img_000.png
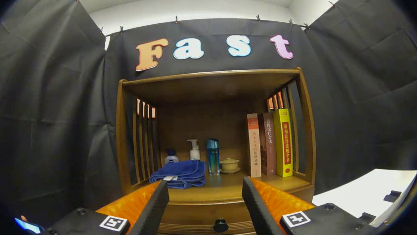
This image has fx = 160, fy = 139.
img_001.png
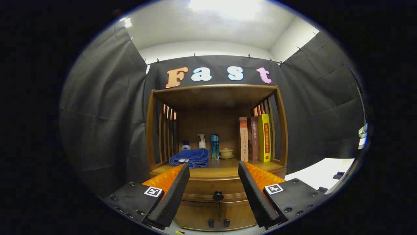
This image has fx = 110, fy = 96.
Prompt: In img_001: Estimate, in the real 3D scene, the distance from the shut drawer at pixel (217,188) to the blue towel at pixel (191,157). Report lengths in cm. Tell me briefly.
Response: Looks like 22.8 cm.

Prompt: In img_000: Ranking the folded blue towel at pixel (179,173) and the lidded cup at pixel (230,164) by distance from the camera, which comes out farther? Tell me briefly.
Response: That's the lidded cup.

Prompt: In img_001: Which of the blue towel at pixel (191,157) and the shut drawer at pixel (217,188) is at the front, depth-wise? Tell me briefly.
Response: The shut drawer.

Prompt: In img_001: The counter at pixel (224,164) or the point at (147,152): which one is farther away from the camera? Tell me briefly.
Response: That would be the counter at pixel (224,164).

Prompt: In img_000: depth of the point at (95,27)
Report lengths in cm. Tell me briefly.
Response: Around 113.1 cm.

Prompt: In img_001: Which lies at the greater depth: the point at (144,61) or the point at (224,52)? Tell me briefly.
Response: The point at (224,52) sits farther back.

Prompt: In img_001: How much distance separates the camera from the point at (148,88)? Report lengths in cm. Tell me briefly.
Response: Roughly 121.7 cm from the viewpoint.

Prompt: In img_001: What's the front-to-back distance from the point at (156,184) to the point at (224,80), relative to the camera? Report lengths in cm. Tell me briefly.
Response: My estimate is 114.8 cm.

